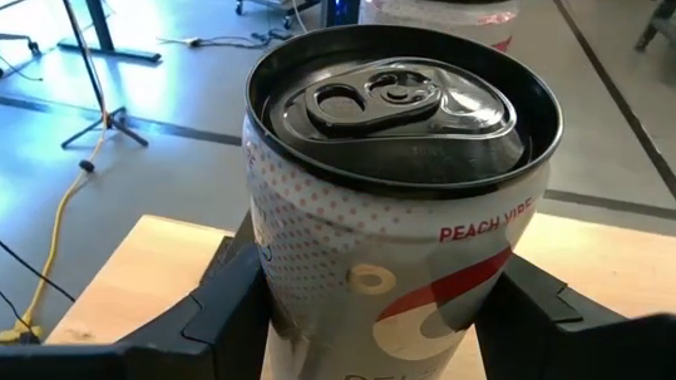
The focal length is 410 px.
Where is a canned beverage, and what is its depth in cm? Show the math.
Location: (404, 122)
Opposite edges: (253, 220), (527, 220)
Span in the image = 527 − 253 = 274 px
Real span ≈ 4.9 cm
Distance from the camera = focal length × real span / span in the image = 410 × 4.9 / 274 = 7.3 cm
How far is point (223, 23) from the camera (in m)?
3.249
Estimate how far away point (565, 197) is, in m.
1.830
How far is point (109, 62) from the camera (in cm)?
270.0
